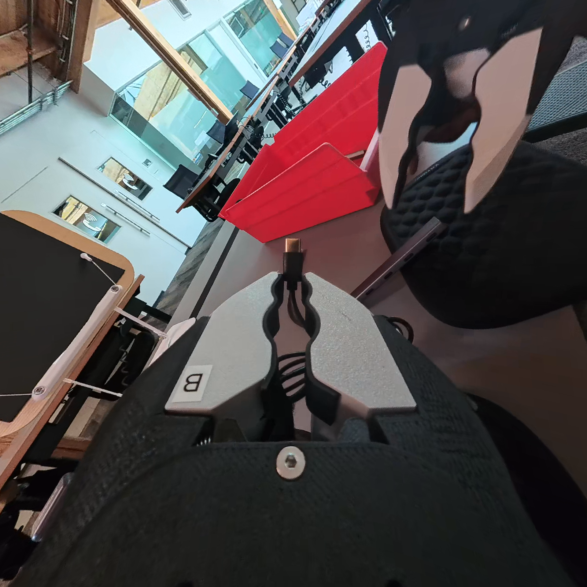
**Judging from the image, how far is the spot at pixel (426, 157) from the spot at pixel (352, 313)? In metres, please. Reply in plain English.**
Measured point to point, the spot at pixel (426, 157) and the spot at pixel (352, 313) are 0.29 m apart.

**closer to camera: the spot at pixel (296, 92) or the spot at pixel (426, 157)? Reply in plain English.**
Checking the spot at pixel (296, 92) against the spot at pixel (426, 157), the one with less depth is the spot at pixel (426, 157).

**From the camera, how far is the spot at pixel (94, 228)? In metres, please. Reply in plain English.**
Seen from the camera, the spot at pixel (94, 228) lies at a depth of 4.12 m.

